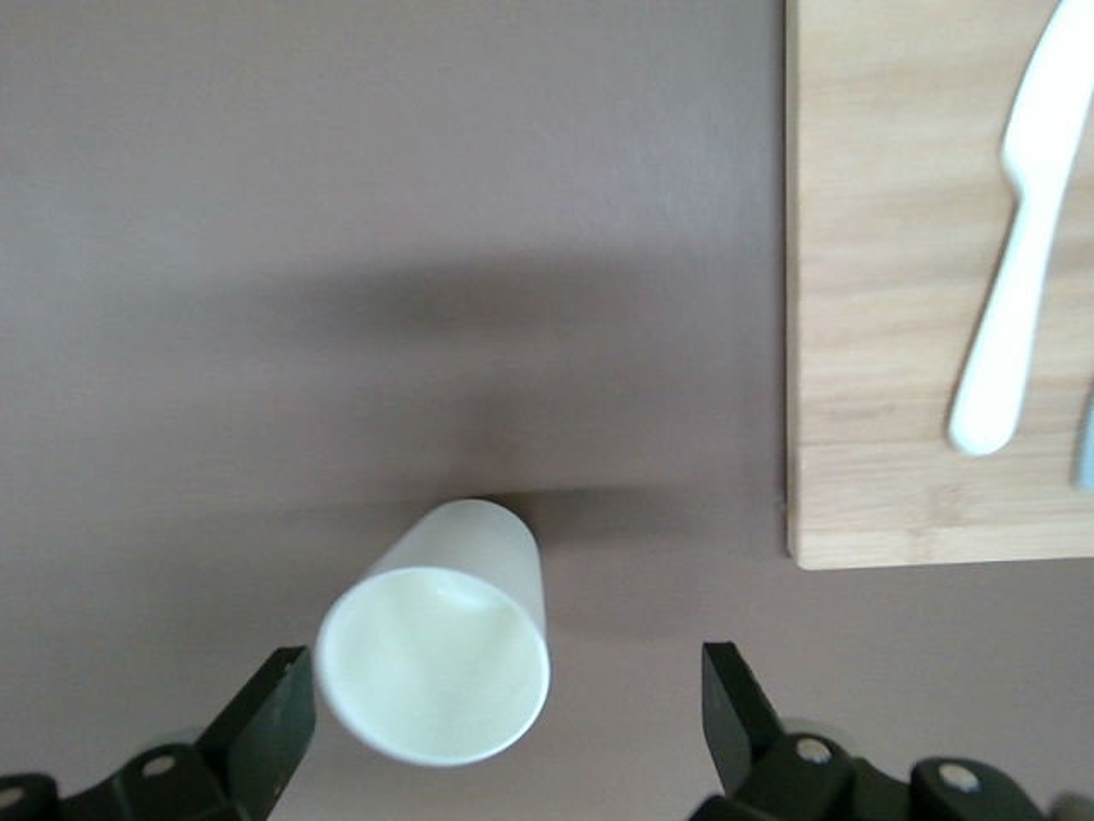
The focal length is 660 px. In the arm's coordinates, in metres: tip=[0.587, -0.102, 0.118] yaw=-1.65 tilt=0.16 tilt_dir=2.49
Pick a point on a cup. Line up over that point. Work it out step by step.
Cup: pixel (431, 649)
Spot straight below the gripper: (547, 483)
Gap right in the image ≈ -0.045 m
Gap up in the image ≈ -0.059 m
Image right, in the arm's axes = (cos(yaw), sin(yaw)) = (cos(-1.65), sin(-1.65)) = (-0.079, -0.997)
Image up, in the arm's axes = (-sin(yaw), cos(yaw)) = (0.997, -0.079)
Move = gap right * image right + gap up * image up = -0.045 * (-0.079, -0.997) + (-0.059) * (0.997, -0.079) = (-0.055, 0.050) m
Goal = tip + move = (0.587, -0.102) + (-0.055, 0.050) = (0.532, -0.052) m
Length of the move = sqrt((-0.055)^2 + 0.050^2) = 0.074 m
Lined up to begin with (within 0.02 m)? 0.074 >= 0.02, so no
